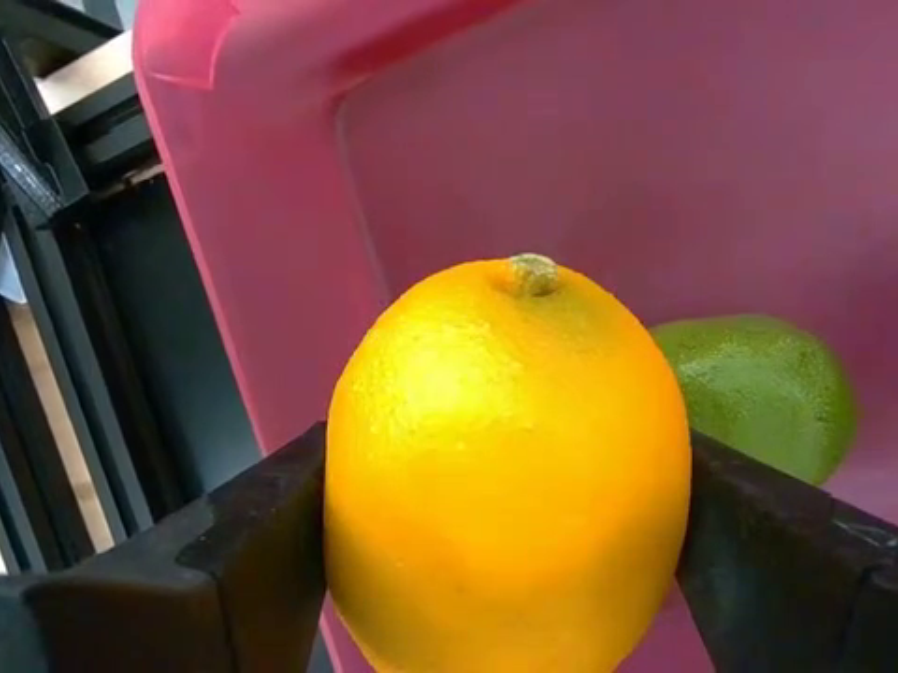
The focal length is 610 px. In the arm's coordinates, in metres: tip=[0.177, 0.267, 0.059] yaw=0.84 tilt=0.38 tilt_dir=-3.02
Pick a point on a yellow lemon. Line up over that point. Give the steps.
Yellow lemon: at (511, 468)
Going straight down, the gripper lands at: (499, 448)
Offset right in the picture ≈ 0.009 m
Offset up in the picture ≈ 0.008 m (measured in the arm's xy plane; from this camera angle, the point appears below the landing spot)
Picture right, in the arm's axes = (cos(yaw), sin(yaw)) = (cos(0.84), sin(0.84)) = (0.667, 0.745)
Picture up, in the arm's axes = (-sin(yaw), cos(yaw)) = (-0.745, 0.667)
Move = offset right * picture right + offset up * picture up = 0.009 * (0.667, 0.745) + 0.008 * (-0.745, 0.667) = (0.000, 0.012) m
Goal = tip + move = (0.177, 0.267) + (0.000, 0.012) = (0.177, 0.279) m
Distance to move = sqrt(0.000^2 + 0.012^2) = 0.012 m
Lined up to begin with (within 0.02 m)? 0.012 < 0.02, so yes
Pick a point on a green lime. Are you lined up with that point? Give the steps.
Green lime: at (764, 389)
Going straight down, the gripper lands at: (499, 448)
Offset right in the picture ≈ 0.047 m
Offset up in the picture ≈ 0.009 m
Picture right, in the arm's axes = (cos(yaw), sin(yaw)) = (cos(0.84), sin(0.84)) = (0.667, 0.745)
Picture up, in the arm's axes = (-sin(yaw), cos(yaw)) = (-0.745, 0.667)
Move = offset right * picture right + offset up * picture up = 0.047 * (0.667, 0.745) + 0.009 * (-0.745, 0.667) = (0.025, 0.041) m
Goal = tip + move = (0.177, 0.267) + (0.025, 0.041) = (0.202, 0.308) m
Distance to move = sqrt(0.025^2 + 0.041^2) = 0.048 m
Lined up (within 0.02 m)? 0.048 >= 0.02, so no
